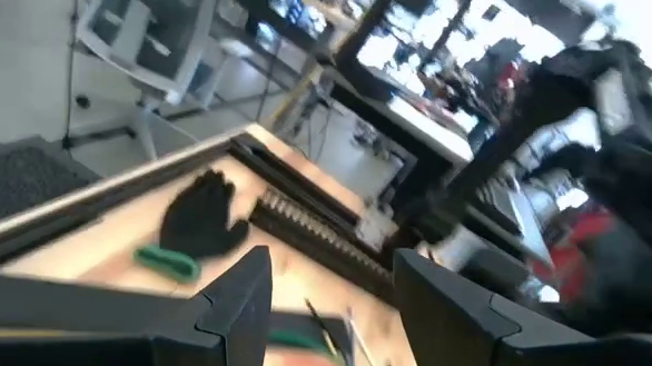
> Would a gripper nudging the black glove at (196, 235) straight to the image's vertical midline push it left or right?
Right
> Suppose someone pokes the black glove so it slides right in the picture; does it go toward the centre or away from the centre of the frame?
Toward the centre
